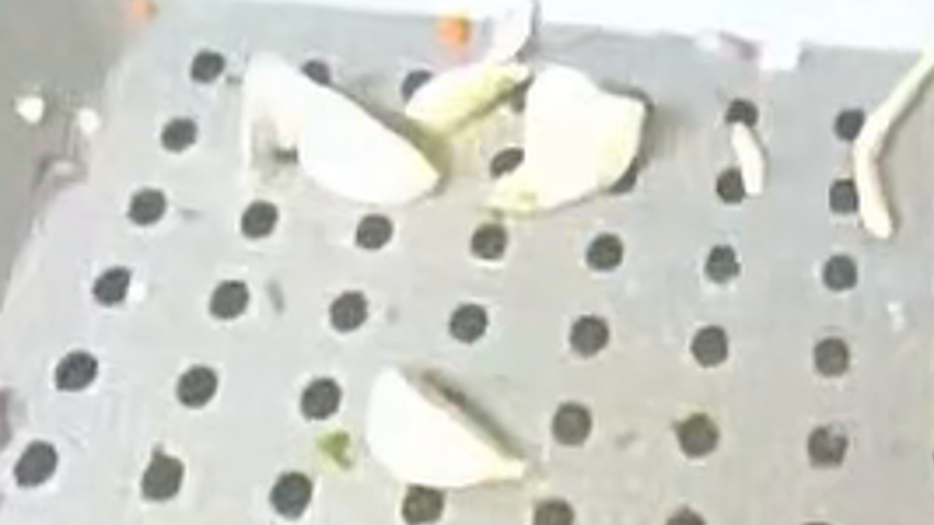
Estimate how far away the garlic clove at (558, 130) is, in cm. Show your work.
Opposite edges: (576, 68), (526, 214)
True size ≈ 2.8 cm
Size in the image = sqrt((576 - 526)^2 + (214 - 68)^2) = 154 px
Focal length ≈ 2400 px
Depth = focal length * true size / size in the image = 2400 * 2.8 / 154 = 43.6 cm
